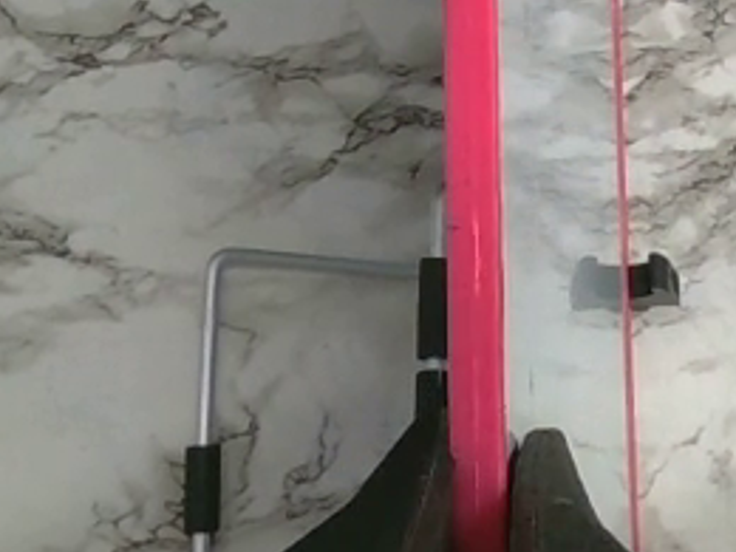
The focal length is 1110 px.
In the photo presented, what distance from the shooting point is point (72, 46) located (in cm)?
35.8

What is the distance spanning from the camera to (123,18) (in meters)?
0.366

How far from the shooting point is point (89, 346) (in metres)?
0.343

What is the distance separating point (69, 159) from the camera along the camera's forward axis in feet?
1.153

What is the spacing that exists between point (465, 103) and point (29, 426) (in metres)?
0.239

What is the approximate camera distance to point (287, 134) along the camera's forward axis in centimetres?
37.9

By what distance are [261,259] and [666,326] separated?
0.531ft

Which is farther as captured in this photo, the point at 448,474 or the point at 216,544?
the point at 216,544

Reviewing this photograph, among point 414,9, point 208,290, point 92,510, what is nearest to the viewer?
point 92,510

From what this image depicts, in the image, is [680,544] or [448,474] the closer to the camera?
[448,474]

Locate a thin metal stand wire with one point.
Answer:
(208, 389)

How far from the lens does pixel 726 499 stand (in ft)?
1.371

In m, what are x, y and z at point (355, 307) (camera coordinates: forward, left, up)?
(0.376, 0.003, -0.011)

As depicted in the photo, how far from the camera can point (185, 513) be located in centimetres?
33.5

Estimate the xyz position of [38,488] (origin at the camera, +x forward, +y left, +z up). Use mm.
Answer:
(330, 93, -61)

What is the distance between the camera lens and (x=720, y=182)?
447 mm

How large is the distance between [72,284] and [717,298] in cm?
24.5

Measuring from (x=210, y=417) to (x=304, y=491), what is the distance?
0.038 metres
